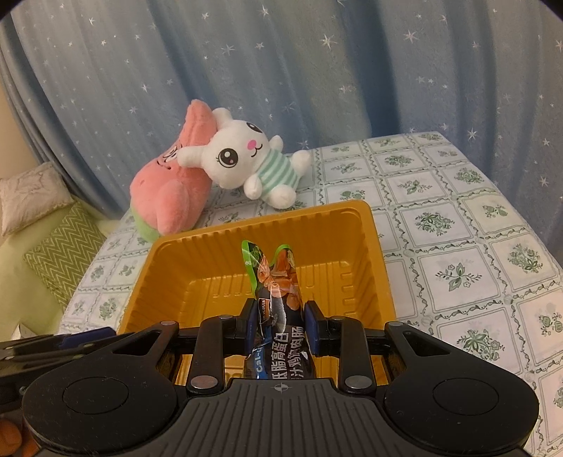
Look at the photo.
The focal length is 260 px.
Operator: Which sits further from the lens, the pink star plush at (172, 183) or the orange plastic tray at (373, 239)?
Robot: The pink star plush, by depth.
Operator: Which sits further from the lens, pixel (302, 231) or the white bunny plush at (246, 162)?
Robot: The white bunny plush at (246, 162), by depth.
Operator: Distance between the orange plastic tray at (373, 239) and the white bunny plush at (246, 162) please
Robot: Somewhere around 22.4 centimeters.
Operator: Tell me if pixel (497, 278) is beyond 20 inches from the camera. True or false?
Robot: false
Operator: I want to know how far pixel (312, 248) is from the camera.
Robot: I'd estimate 29.4 centimeters.
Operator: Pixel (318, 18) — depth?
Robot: It's 34.7 centimeters away.
